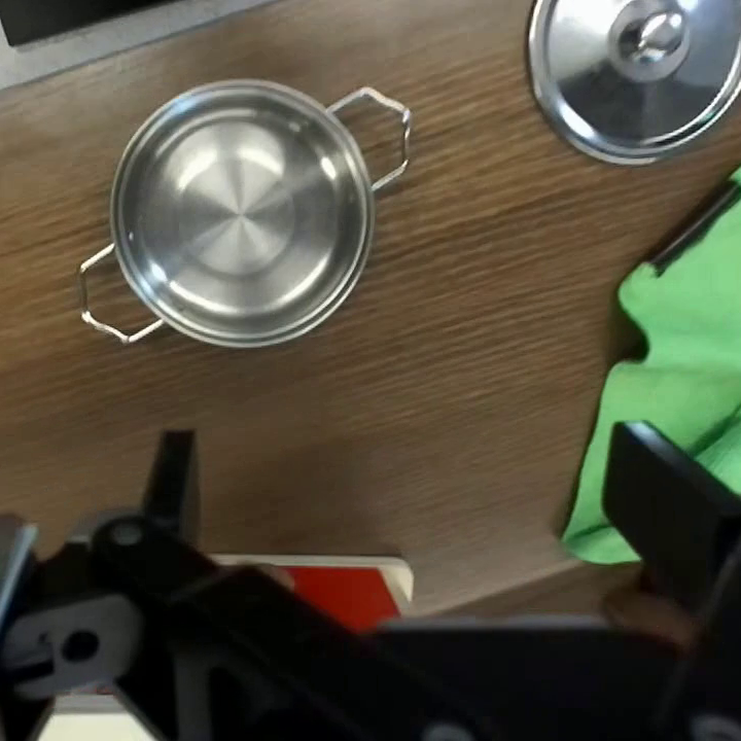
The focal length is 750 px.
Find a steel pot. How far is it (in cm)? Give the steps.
Pixel: (242, 214)
Edge pixels: (234, 347), (253, 79)
Size in pixels = √((253 − 234)² + (347 − 79)²) = 269 px
Physical size ≈ 9.9 cm
Depth = focal length × physical size / size in pixels = 750 × 9.9 / 269 = 27.6 cm
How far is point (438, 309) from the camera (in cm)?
32.8
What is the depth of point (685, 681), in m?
0.075
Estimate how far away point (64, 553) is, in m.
0.117
